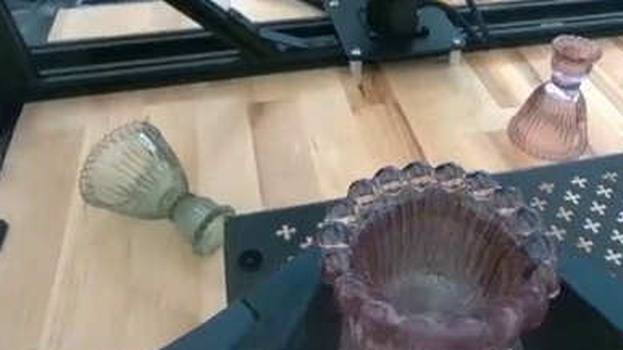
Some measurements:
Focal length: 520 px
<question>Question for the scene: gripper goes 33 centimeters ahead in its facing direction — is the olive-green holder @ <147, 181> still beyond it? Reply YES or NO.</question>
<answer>NO</answer>
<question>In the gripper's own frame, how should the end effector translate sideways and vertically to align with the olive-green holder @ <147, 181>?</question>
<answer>left 17.0 centimeters, down 8.0 centimeters</answer>
